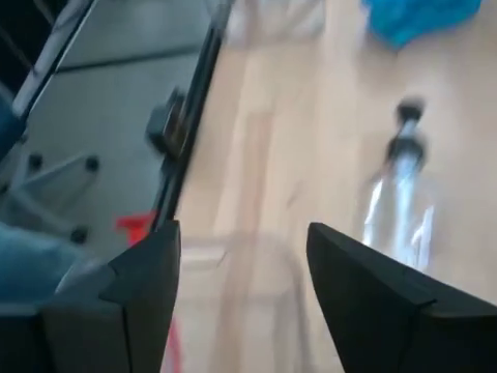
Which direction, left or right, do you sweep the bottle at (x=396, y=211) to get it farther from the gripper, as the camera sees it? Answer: Right.
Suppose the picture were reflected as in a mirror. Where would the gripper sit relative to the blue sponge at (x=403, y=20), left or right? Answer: Right.
